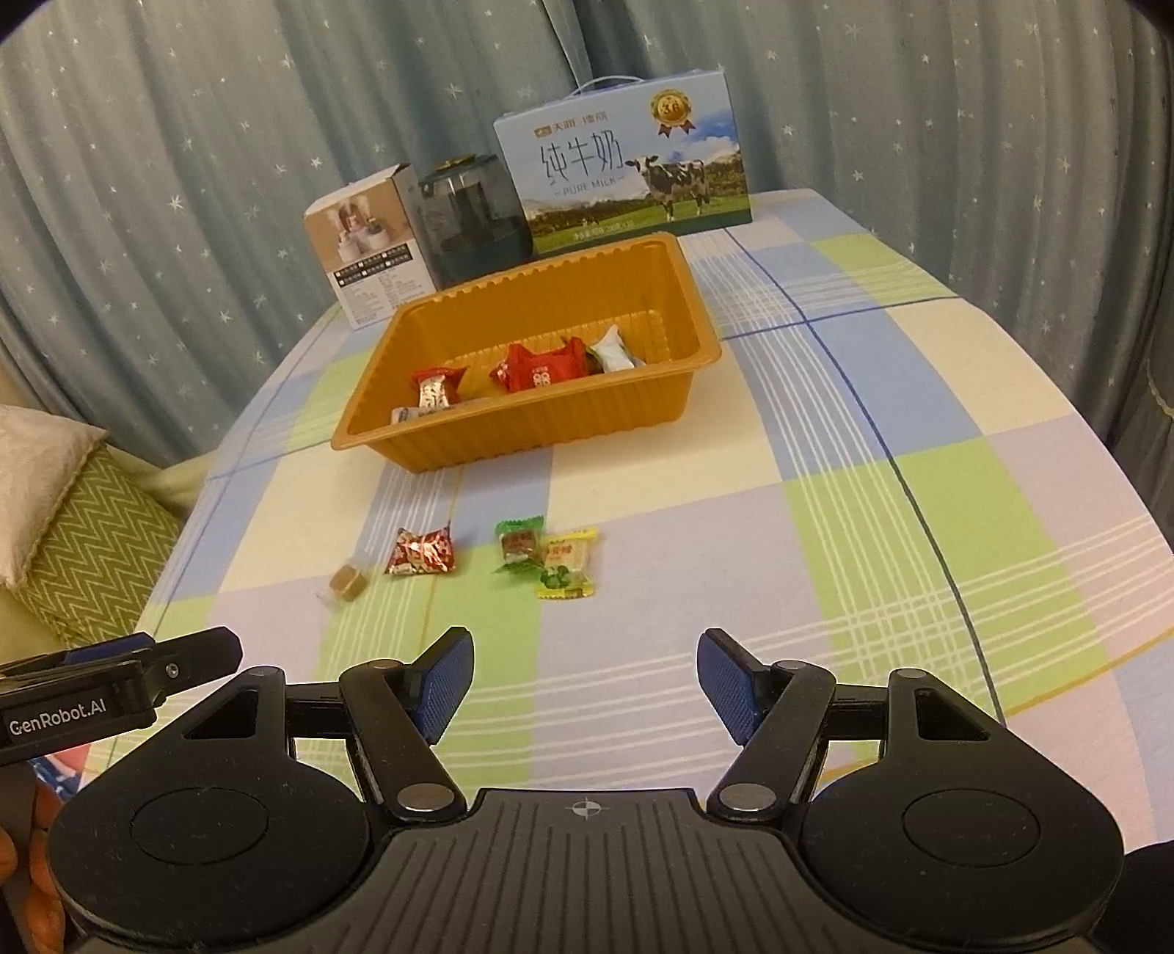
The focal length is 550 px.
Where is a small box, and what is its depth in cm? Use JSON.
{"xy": [365, 227], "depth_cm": 58.4}
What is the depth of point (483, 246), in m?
0.610
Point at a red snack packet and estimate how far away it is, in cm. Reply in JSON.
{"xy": [532, 369], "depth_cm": 41.3}
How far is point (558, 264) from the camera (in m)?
0.459
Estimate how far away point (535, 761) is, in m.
0.236
